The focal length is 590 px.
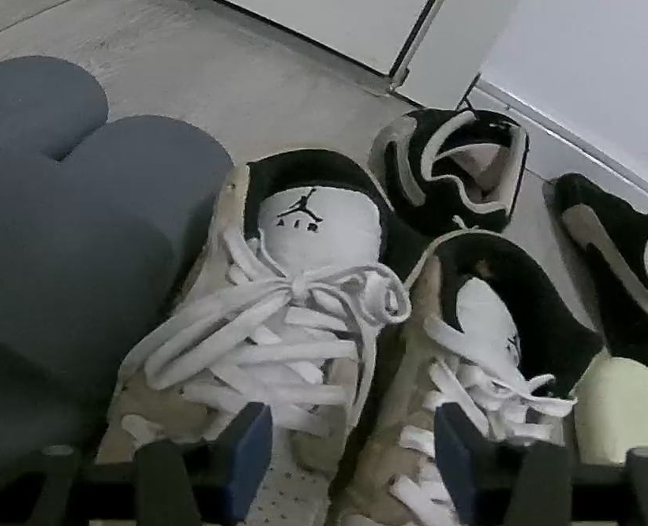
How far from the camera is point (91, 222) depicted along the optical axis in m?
0.244

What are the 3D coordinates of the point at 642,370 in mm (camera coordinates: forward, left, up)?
(381, -229, -77)

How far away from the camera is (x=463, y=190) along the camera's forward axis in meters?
0.389

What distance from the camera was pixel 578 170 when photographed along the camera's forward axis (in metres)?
0.603

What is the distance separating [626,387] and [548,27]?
37.1cm

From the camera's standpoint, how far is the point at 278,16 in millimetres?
602

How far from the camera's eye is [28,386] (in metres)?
0.219

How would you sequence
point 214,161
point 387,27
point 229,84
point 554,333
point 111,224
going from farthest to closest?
point 387,27 → point 229,84 → point 214,161 → point 554,333 → point 111,224

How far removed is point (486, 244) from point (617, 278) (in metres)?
0.203

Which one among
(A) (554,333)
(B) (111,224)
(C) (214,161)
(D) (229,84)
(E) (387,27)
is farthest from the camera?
(E) (387,27)

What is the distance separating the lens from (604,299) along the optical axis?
1.536ft

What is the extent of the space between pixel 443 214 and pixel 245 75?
24.9cm

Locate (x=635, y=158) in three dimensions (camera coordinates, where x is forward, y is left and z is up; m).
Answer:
(0.588, -0.343, 0.118)

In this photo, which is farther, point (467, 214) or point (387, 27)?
point (387, 27)

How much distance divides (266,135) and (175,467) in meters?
0.405

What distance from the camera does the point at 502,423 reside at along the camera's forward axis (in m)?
0.232

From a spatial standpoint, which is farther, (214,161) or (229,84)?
(229,84)

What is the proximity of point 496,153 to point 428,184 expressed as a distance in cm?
6.1

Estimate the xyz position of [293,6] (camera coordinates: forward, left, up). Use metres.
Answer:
(0.591, 0.035, 0.272)

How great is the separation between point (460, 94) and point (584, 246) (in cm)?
20.6

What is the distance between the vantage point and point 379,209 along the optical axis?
29.1cm

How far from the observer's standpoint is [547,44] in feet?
1.804
